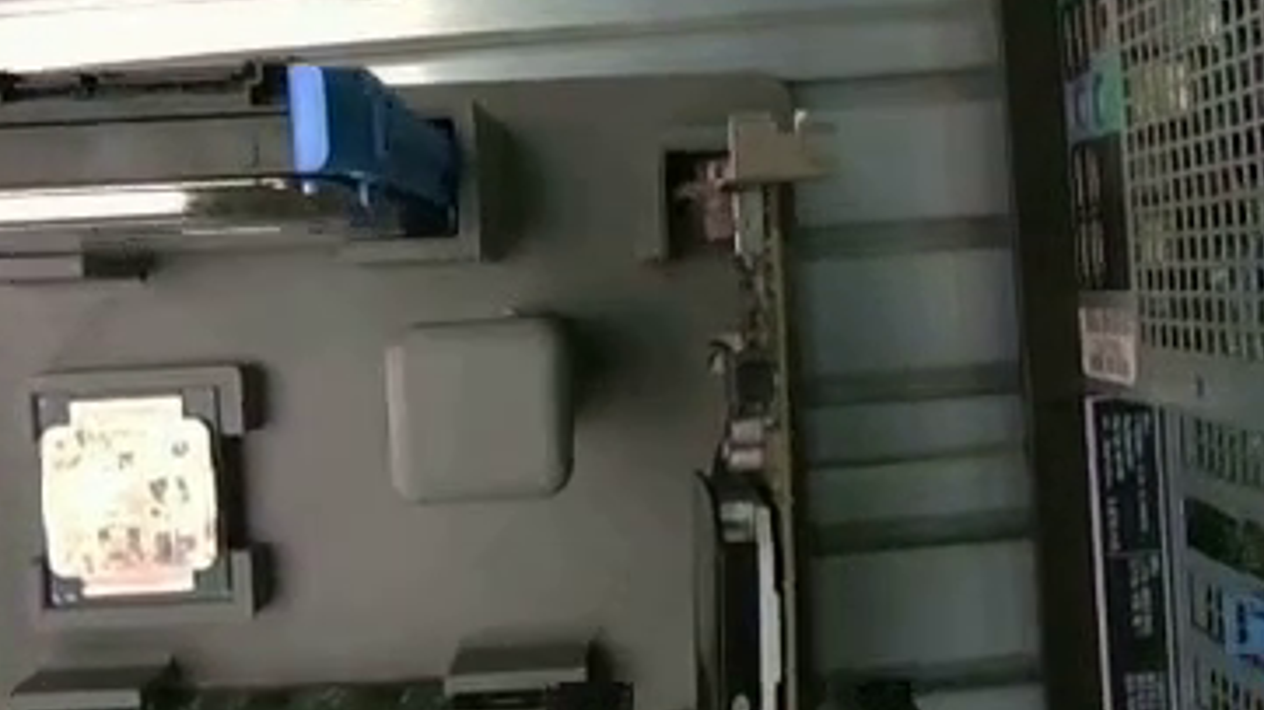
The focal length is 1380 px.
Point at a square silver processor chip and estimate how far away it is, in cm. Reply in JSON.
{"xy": [131, 473], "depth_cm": 34.5}
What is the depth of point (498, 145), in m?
0.354
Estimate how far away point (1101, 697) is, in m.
0.356
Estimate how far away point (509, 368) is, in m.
0.223
